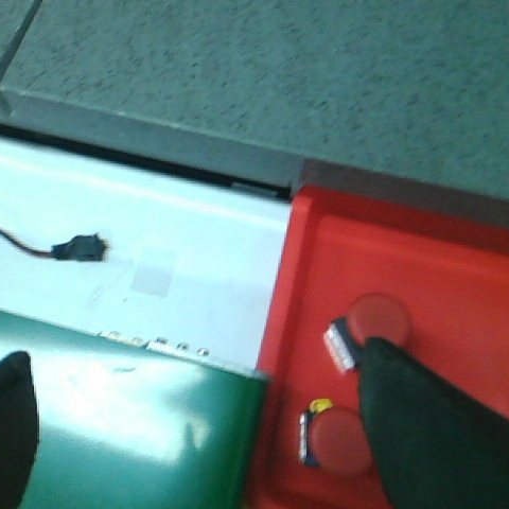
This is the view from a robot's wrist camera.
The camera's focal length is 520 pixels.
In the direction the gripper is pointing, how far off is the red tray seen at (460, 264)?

0.277 m

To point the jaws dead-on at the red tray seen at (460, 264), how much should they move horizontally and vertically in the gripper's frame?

right: 0.202 m; down: 0.087 m

